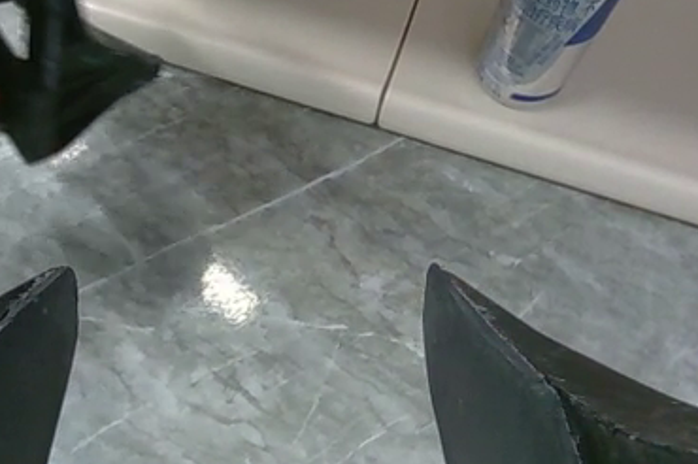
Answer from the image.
To centre the bottom tier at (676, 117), which direction would be productive to pan, right or left? -> Right
To tow the bottom tier toward the nearer side edge of the picture, do you pull it left? -> No
